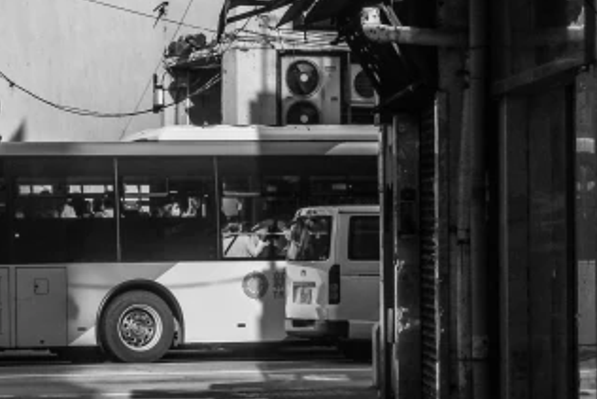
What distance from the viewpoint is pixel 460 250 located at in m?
15.6

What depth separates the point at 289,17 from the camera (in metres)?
18.9

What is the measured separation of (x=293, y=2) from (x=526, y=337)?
15.2 ft

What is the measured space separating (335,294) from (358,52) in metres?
8.68

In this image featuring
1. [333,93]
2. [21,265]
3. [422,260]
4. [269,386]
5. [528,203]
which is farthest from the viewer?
[333,93]

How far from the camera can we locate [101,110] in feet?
137

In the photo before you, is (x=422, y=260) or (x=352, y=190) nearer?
(x=422, y=260)

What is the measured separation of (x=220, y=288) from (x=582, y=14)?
53.7 feet

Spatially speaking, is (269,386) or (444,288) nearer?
(444,288)

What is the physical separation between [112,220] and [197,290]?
1555 millimetres

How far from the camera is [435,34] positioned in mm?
15922

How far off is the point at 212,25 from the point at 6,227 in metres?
14.0

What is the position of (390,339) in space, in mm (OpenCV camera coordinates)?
(897, 1372, 20082)

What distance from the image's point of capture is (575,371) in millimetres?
14093

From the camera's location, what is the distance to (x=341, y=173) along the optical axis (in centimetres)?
2954

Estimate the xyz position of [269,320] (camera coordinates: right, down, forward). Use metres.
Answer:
(-0.42, 1.71, 28.82)

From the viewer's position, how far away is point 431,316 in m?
17.8

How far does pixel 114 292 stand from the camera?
28514 millimetres

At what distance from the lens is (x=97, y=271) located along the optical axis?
93.3 ft

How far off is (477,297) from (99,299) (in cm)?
1364

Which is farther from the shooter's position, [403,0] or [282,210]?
[282,210]

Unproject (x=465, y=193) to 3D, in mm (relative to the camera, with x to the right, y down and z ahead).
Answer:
(1276, -45, 15611)

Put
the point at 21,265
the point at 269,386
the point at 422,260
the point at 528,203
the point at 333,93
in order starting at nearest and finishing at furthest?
the point at 528,203 → the point at 422,260 → the point at 269,386 → the point at 21,265 → the point at 333,93
